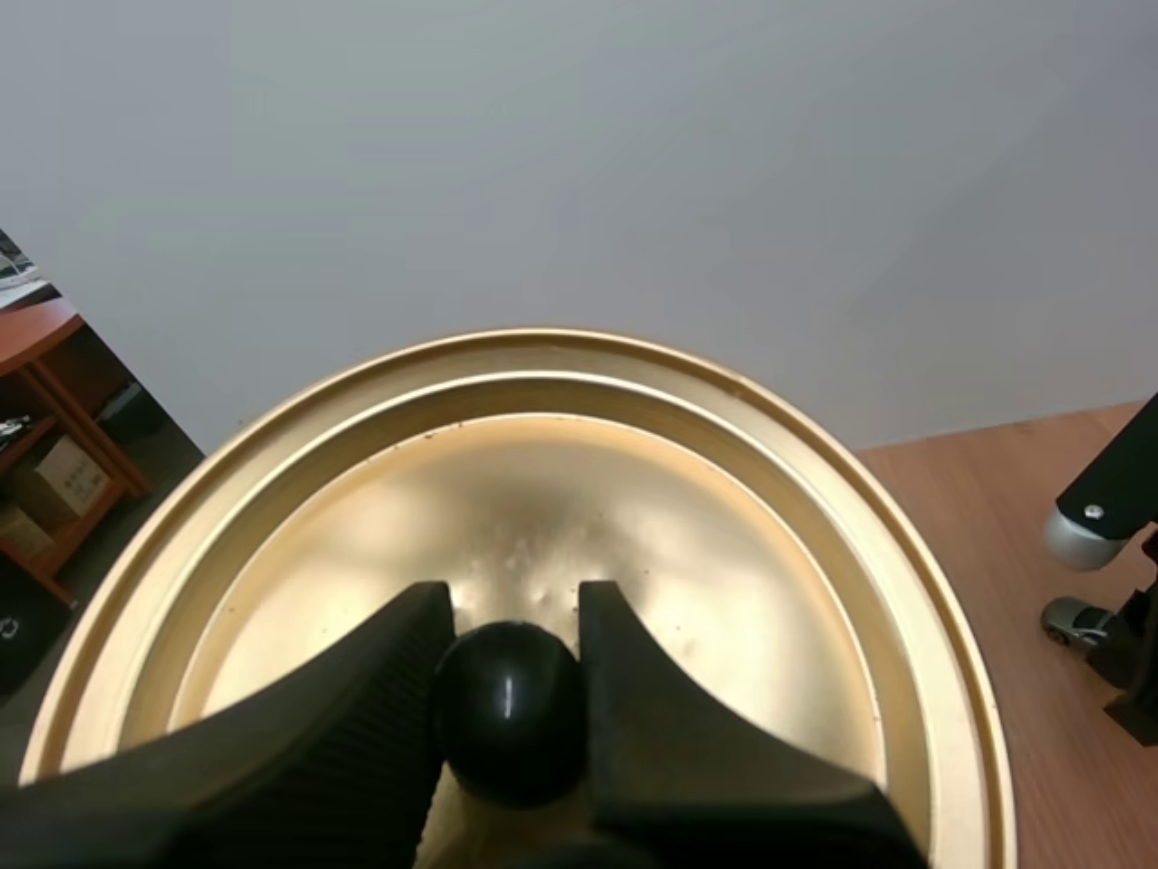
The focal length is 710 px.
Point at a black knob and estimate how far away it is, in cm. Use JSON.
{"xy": [509, 683], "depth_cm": 10.7}
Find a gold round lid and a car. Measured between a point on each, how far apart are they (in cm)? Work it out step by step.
Gold round lid: at (516, 466), depth ≈ 15.9 cm
Car: at (1075, 623), depth ≈ 39.2 cm
Difference across the image ≈ 30.6 cm
Depth difference = 39.2 - 15.9 = 23.3 cm
Straight-line distance = √(difference across the image² + depth difference²) = √(30.6² + 23.3²) = 38.5 cm
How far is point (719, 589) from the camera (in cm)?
14.5
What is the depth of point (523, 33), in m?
0.388
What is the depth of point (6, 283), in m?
1.939
